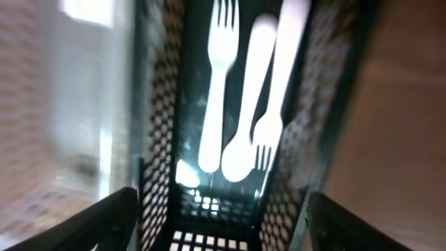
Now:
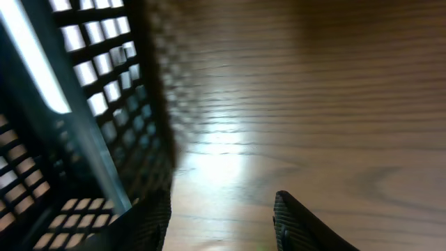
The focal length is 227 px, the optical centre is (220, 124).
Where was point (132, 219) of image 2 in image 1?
on the gripper
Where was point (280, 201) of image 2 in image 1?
on the gripper
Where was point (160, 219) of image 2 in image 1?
on the gripper
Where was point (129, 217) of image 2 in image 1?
on the gripper
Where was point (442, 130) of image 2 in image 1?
[434, 231]
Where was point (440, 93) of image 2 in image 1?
[436, 209]
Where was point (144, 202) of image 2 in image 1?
on the gripper
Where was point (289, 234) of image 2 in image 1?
on the gripper
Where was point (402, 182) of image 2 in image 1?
out of view
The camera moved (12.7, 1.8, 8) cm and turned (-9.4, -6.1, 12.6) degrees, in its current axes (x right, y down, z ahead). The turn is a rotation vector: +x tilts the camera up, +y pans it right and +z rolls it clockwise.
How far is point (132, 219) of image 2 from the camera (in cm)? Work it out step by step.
In image 1: it moves with the camera, so can't triangulate
Depth by eye ≈ 6.5 cm
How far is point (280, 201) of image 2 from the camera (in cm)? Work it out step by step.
In image 1: it moves with the camera, so can't triangulate
Depth by eye ≈ 8.9 cm
